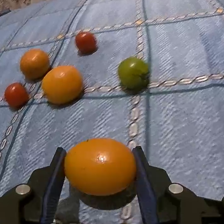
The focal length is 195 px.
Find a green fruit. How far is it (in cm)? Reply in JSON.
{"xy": [133, 72], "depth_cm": 16.7}
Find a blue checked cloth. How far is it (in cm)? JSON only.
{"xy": [211, 115], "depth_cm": 13.8}
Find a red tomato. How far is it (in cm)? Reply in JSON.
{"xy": [16, 95], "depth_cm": 20.1}
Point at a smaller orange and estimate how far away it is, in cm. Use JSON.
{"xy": [35, 63], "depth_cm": 22.2}
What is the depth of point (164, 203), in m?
0.069
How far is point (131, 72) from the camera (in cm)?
16.7
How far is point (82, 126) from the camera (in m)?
0.169
